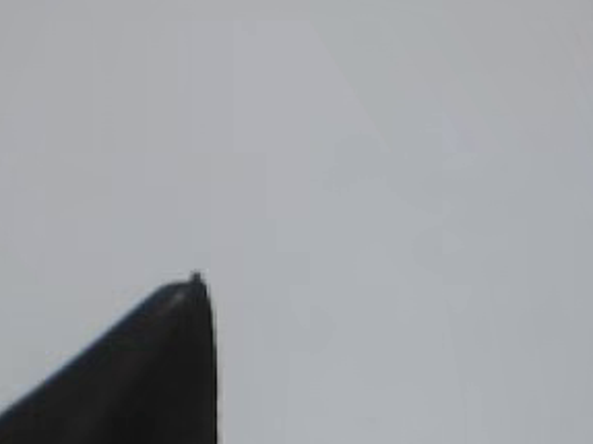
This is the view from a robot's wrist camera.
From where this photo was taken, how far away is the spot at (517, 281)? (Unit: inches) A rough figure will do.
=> About 15 inches.
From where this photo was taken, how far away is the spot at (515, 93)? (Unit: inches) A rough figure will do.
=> About 18 inches.
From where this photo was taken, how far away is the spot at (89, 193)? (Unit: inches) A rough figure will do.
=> About 18 inches.
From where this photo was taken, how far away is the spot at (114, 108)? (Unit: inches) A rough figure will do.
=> About 19 inches.
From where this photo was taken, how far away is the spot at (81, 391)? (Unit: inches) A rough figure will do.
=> About 4 inches.
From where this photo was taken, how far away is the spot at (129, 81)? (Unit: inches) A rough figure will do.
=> About 19 inches.
